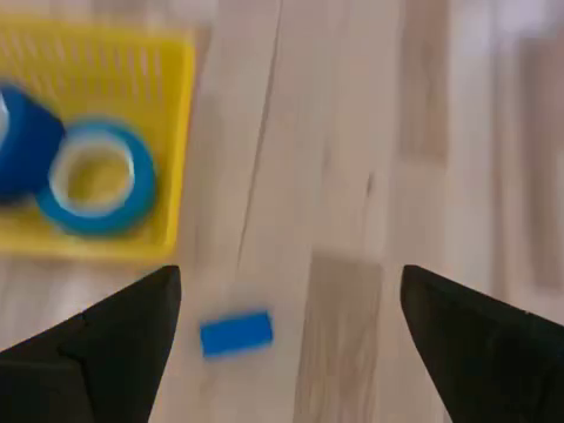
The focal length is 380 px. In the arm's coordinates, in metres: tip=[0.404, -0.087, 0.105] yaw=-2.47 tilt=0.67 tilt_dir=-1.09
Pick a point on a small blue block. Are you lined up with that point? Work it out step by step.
Small blue block: at (236, 333)
Where the gripper would land if lowered straight down: (246, 308)
Offset right in the picture ~ -0.007 m
Offset up in the picture ~ -0.014 m
Picture right, in the arm's axes = (cos(yaw), sin(yaw)) = (cos(-2.47), sin(-2.47)) = (-0.783, -0.622)
Picture up, in the arm's axes = (-sin(yaw), cos(yaw)) = (0.622, -0.783)
Move = offset right * picture right + offset up * picture up = -0.007 * (-0.783, -0.622) + (-0.014) * (0.622, -0.783) = (-0.003, 0.015) m
Goal = tip + move = (0.404, -0.087) + (-0.003, 0.015) = (0.401, -0.072) m
Length of the move = sqrt((-0.003)**2 + 0.015**2) = 0.015 m
Lined up (within 0.02 m)? 0.015 < 0.02, so yes
